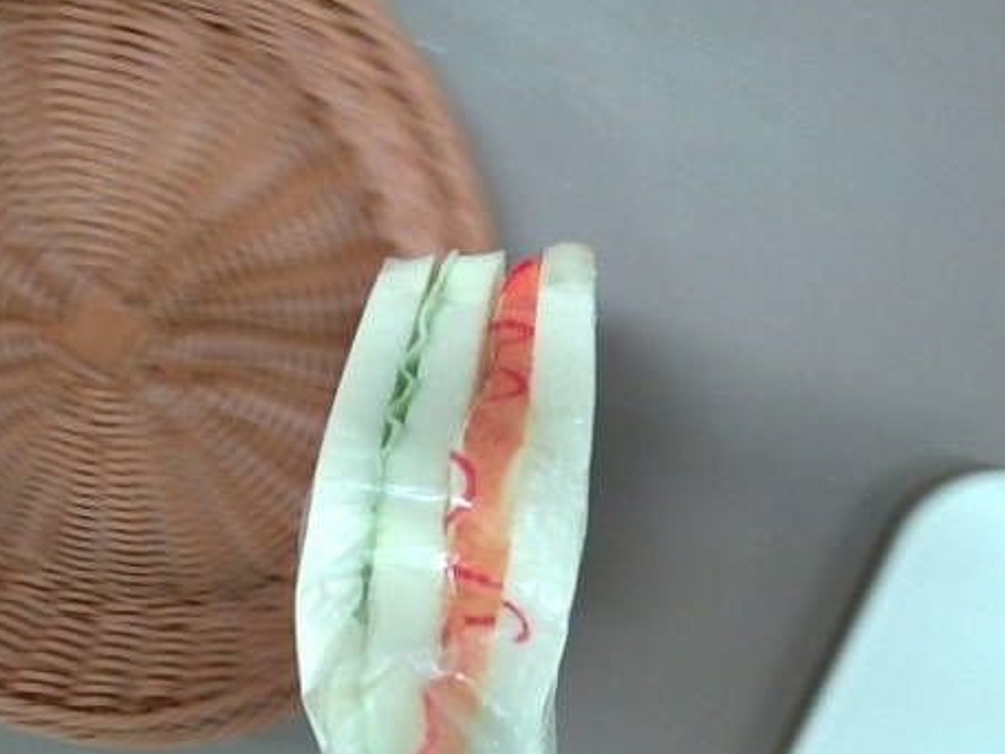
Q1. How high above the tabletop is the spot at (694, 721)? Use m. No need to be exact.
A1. Approximately 0.00 m.

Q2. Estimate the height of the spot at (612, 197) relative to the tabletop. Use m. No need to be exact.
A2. Approximately 0.00 m.

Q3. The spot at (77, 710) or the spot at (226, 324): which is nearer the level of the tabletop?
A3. The spot at (226, 324).

